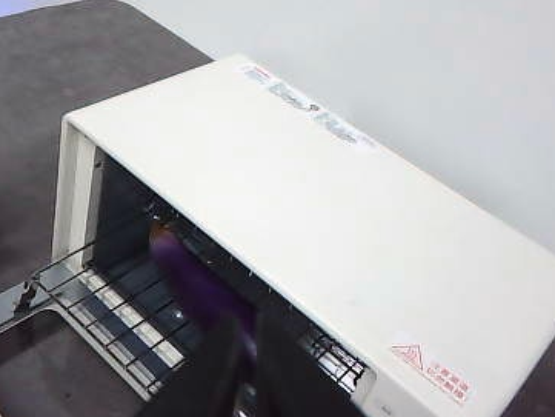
Relative to the camera, pixel (317, 343) sits at a depth of 0.476 m.
The image puts pixel (199, 130) at a depth of 0.537 m.
In camera coordinates, pixel (222, 386) has a depth of 0.094 m.
The range offset of pixel (415, 136) beyond pixel (252, 210) is 0.397 m.
A string stretched from pixel (222, 386) to pixel (415, 136) would measure 0.816 m.
